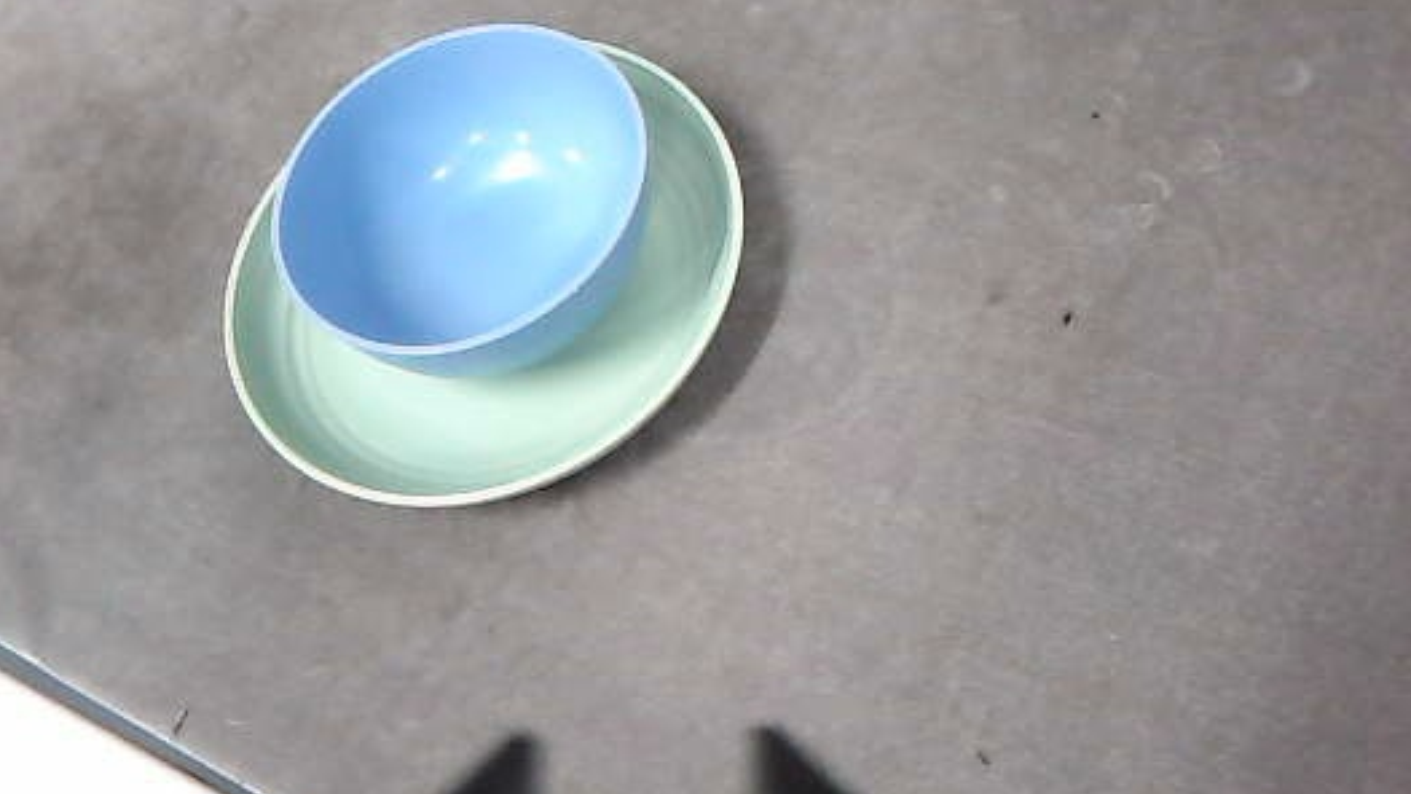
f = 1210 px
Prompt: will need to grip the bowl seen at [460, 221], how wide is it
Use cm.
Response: about 12.8 cm

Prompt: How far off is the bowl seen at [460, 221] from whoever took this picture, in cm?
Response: about 46.2 cm

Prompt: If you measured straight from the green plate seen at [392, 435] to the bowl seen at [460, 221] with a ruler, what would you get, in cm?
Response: about 8.8 cm

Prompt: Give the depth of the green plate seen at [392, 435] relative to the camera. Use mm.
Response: about 443 mm

